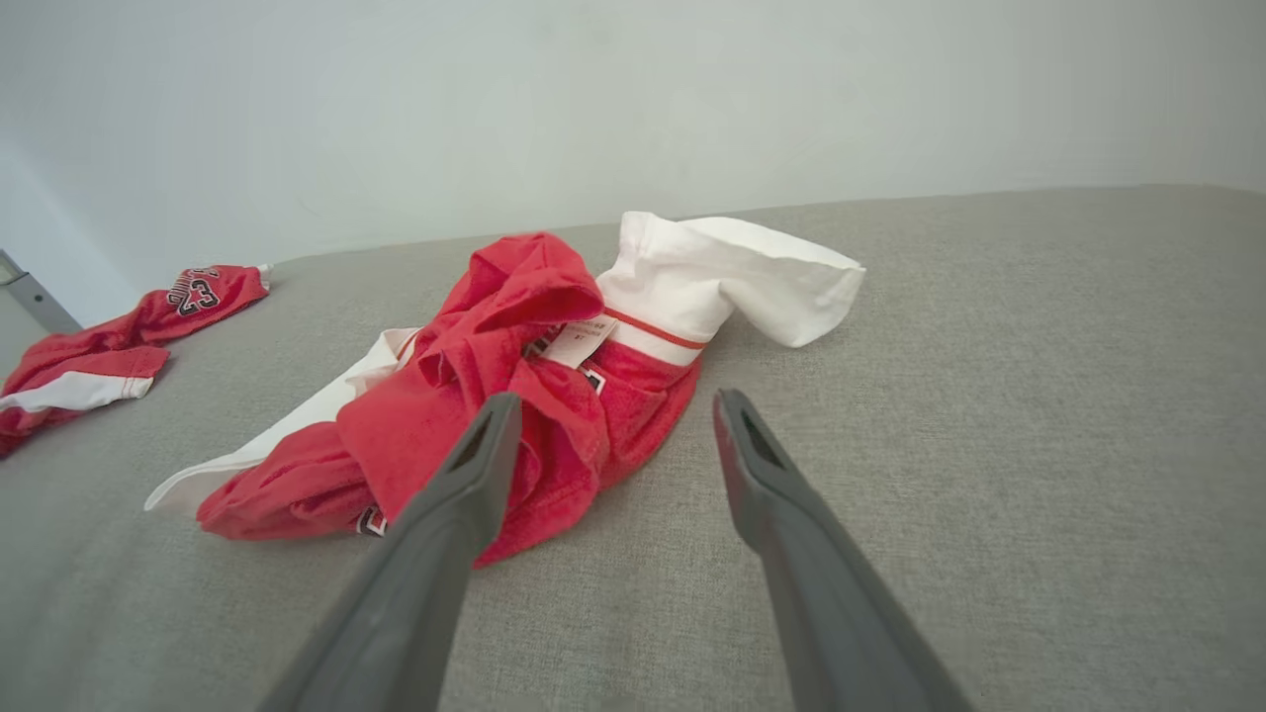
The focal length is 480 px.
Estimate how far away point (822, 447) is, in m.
0.21
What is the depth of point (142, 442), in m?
0.31
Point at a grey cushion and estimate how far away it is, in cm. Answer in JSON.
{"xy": [1017, 421], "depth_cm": 19.9}
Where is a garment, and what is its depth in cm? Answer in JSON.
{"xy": [116, 364], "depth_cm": 36.3}
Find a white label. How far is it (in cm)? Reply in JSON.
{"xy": [574, 347], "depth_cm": 21.2}
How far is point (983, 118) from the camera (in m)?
0.48
